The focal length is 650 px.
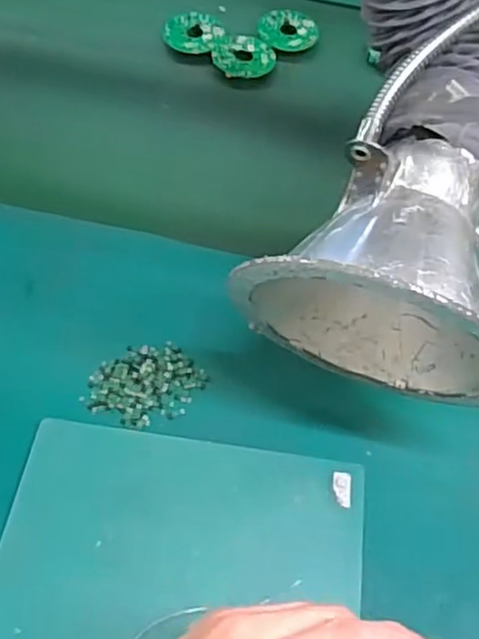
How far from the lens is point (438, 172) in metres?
0.368

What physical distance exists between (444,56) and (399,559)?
316 millimetres

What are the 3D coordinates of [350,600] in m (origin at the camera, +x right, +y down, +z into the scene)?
(0.067, 0.168, 0.395)

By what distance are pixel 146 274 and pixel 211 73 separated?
26.7 cm

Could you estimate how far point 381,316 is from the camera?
0.437 m

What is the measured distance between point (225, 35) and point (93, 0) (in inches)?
6.31

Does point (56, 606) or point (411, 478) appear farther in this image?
point (411, 478)

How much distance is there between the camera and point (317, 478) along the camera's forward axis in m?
0.436

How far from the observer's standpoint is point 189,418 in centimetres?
46.0

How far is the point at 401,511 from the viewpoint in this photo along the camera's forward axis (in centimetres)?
43.1

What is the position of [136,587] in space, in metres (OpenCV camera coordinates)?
(-0.061, 0.160, 0.399)

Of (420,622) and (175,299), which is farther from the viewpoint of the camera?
(175,299)

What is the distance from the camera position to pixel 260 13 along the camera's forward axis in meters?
0.718

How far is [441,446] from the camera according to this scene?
18.16 inches

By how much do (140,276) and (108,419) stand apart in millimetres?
126

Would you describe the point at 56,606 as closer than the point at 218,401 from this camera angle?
Yes

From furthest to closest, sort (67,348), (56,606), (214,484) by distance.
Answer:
(67,348) > (214,484) > (56,606)

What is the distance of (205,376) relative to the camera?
1.572ft

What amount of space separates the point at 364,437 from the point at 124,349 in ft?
0.605

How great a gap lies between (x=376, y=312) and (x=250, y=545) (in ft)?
0.558

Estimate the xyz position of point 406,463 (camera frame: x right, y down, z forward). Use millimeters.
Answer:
(116, 99, 450)

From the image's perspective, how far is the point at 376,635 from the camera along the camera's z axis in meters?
0.258

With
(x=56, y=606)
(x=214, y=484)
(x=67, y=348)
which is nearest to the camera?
(x=56, y=606)
